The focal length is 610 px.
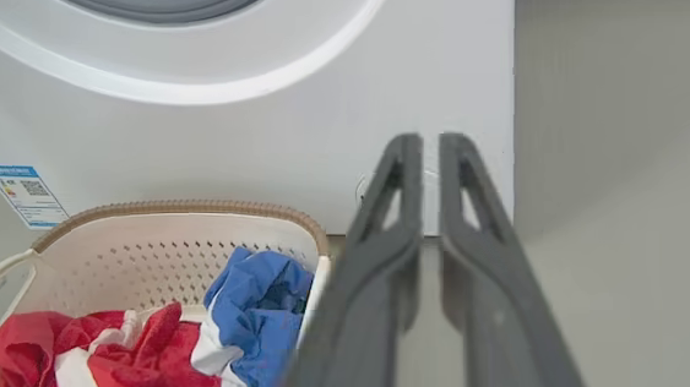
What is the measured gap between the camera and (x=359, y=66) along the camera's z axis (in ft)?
1.74

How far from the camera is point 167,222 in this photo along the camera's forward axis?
0.64 metres

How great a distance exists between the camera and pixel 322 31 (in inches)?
20.72

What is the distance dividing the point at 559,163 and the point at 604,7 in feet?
1.31

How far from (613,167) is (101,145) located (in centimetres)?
60.2

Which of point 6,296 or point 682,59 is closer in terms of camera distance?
point 6,296

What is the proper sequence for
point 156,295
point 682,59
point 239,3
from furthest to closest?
point 682,59 → point 156,295 → point 239,3

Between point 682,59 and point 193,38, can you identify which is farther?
point 682,59

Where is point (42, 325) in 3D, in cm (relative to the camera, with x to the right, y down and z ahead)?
(-26.3, 11.3, 57.8)

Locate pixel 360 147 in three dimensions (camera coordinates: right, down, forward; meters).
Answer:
(0.015, -0.046, 0.603)

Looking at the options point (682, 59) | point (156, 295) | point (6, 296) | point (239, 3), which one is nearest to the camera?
point (239, 3)

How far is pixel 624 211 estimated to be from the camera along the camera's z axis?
69.7cm

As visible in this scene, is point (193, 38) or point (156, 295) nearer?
point (193, 38)

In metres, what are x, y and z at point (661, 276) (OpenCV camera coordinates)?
(0.338, 0.091, 0.632)

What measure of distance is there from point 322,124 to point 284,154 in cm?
6.4

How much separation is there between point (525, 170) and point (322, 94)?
13.26 inches

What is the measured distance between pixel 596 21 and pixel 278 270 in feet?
2.34

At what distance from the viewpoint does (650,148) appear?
757 mm

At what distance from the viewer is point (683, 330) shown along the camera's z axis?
23.16 inches

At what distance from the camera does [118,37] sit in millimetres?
580

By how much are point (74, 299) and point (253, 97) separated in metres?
0.28

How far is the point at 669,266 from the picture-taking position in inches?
25.11

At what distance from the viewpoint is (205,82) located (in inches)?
23.47
